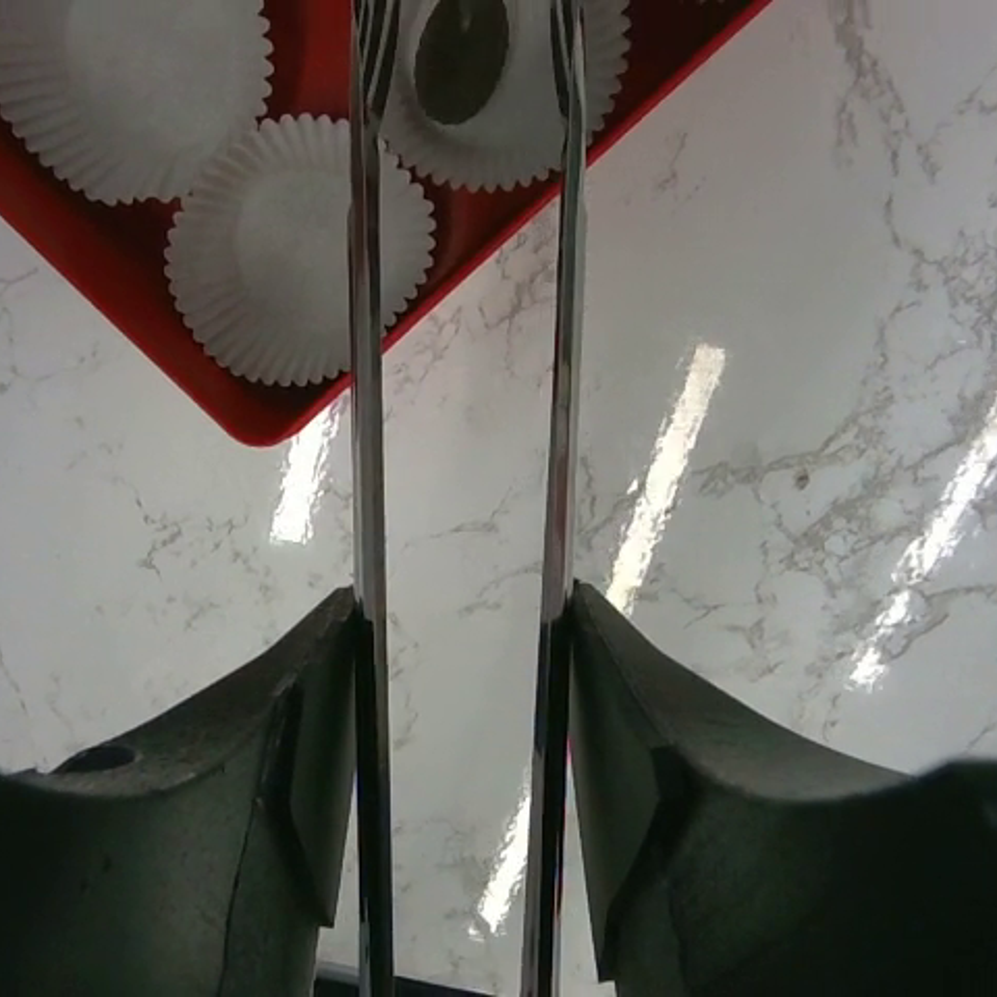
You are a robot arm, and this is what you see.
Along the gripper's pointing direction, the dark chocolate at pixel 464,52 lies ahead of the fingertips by 15.8cm.
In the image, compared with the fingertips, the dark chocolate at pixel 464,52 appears higher.
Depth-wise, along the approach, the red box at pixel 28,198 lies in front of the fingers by 11.8cm.
